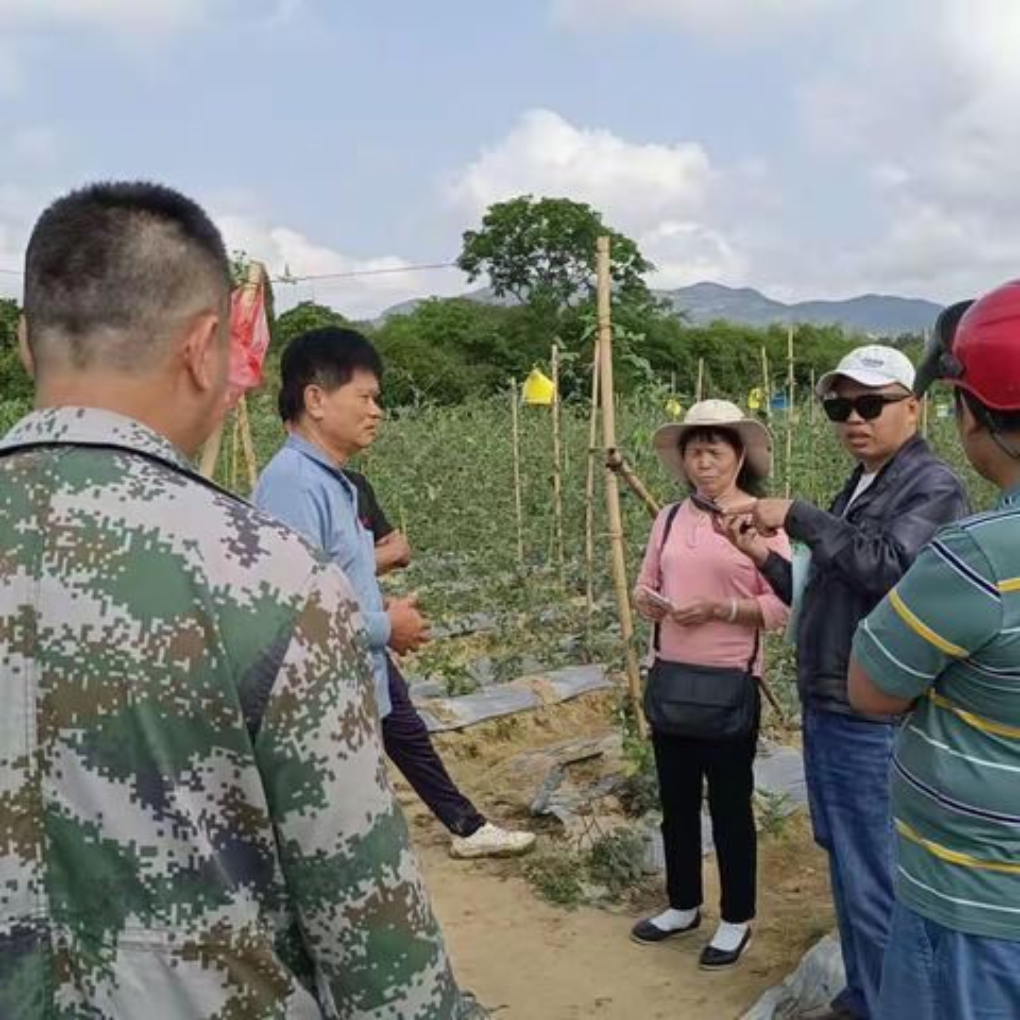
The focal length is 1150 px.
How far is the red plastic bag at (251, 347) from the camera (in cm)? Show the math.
Edges: (251, 281), (246, 392)
Actual size ≈ 34.4 cm
Apparent size = √((251 − 246)² + (392 − 281)²) = 111 px
Depth = focal length × actual size ÷ apparent size = 1150 × 34.4 ÷ 111 = 356.4 cm
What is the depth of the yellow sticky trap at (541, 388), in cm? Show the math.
Edges: (536, 367), (536, 405)
Actual size ≈ 27.7 cm
Apparent size = 405 − 367 = 38 px
Depth = focal length × actual size ÷ apparent size = 1150 × 27.7 ÷ 38 = 838.3 cm
